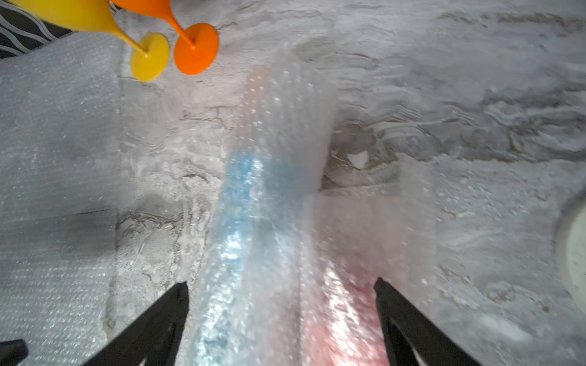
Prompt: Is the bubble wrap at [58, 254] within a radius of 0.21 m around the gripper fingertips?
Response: no

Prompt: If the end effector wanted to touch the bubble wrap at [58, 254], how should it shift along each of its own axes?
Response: left by 0.347 m / down by 0.143 m / forward by 0.164 m

